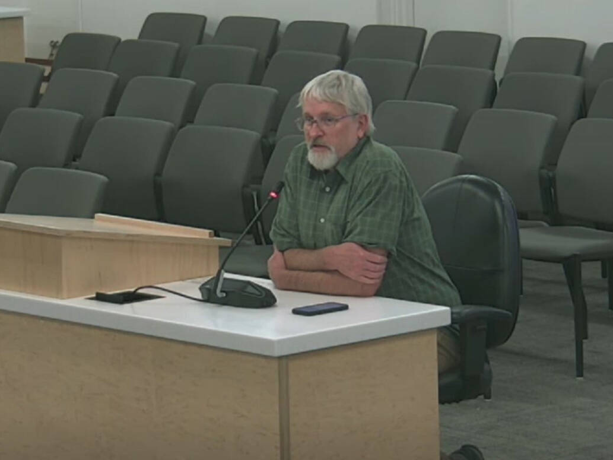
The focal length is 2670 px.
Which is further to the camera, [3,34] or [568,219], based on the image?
[3,34]

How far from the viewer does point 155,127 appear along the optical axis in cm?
1128

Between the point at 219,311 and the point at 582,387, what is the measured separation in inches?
121

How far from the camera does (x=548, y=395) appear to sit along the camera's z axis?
28.5 feet

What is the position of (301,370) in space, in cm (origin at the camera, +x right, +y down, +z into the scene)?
(-1, 29, 552)

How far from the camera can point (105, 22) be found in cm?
1819

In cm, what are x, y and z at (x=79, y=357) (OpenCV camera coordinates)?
(-53, 29, 616)

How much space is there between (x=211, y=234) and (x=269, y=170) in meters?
3.96

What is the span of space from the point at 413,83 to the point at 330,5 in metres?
3.19

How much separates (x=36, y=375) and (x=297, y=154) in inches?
40.0

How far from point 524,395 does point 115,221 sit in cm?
223

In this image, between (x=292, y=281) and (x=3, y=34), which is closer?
(x=292, y=281)

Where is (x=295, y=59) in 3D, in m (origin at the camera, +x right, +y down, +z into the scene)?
(-0.06, -0.89, 13.88)

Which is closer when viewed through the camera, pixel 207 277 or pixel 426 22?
pixel 207 277

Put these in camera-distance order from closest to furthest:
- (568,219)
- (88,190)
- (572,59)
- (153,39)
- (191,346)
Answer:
(191,346)
(88,190)
(568,219)
(572,59)
(153,39)

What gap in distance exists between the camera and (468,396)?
6880 millimetres

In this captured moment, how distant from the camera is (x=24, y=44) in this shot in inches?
677

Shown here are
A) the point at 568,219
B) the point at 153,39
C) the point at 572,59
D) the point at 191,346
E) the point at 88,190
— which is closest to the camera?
the point at 191,346

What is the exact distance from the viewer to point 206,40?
54.7 feet

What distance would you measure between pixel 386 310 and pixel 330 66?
7.75 m

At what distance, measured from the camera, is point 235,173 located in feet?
35.0

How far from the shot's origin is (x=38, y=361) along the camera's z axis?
20.7ft

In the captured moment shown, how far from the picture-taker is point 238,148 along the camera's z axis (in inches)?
422
